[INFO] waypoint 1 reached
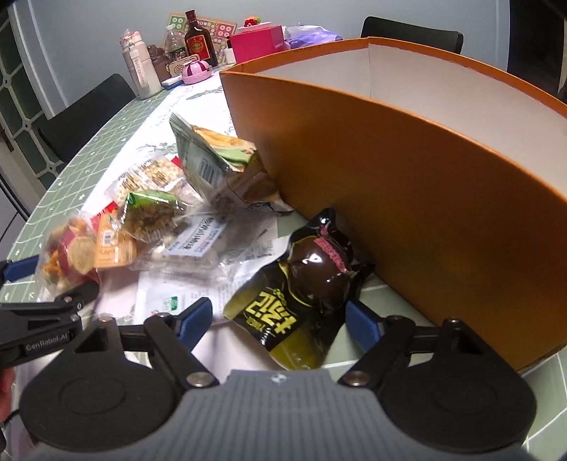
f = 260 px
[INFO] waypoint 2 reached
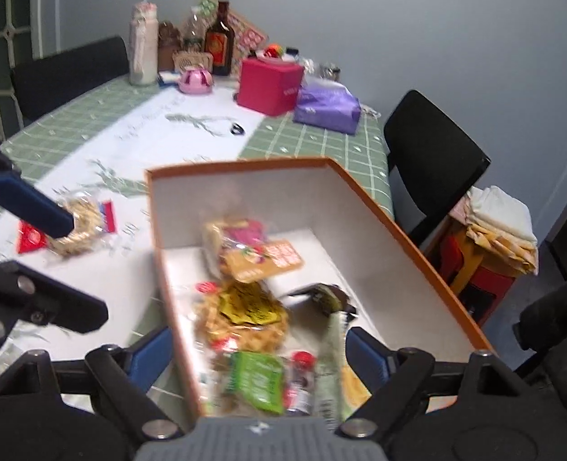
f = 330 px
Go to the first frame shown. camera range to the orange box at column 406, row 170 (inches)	4
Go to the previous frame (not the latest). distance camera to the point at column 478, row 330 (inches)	4
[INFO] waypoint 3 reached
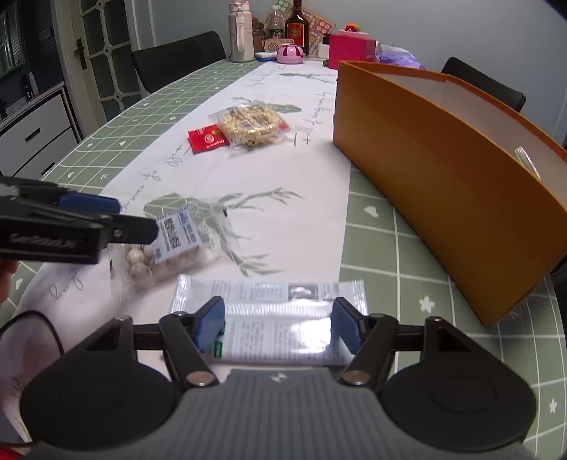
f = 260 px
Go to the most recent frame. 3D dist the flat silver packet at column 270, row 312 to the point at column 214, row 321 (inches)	2
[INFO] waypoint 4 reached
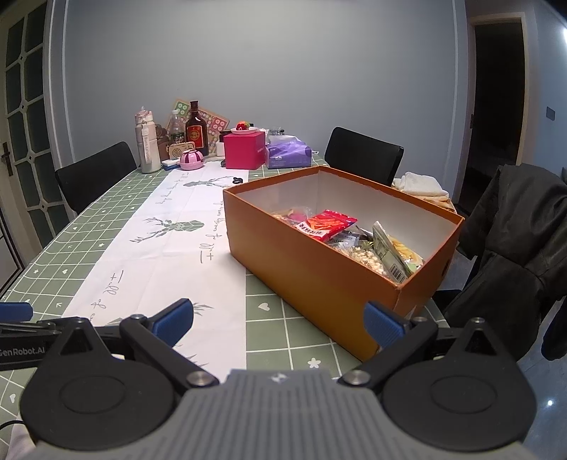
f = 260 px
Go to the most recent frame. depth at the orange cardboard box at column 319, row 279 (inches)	11
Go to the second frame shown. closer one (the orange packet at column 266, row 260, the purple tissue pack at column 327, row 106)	orange packet
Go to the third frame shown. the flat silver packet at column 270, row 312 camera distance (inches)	7
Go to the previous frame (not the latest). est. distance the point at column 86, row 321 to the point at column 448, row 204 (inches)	12
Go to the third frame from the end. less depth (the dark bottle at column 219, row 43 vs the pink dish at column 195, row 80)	pink dish
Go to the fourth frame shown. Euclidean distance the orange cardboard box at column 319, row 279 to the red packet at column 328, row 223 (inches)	5
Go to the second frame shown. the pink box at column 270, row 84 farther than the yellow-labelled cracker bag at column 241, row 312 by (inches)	16
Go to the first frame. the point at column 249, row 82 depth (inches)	6
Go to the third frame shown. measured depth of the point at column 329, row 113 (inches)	16
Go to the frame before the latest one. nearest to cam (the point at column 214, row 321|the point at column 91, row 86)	point at column 214, row 321
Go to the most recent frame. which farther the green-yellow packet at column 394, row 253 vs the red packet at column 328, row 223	red packet
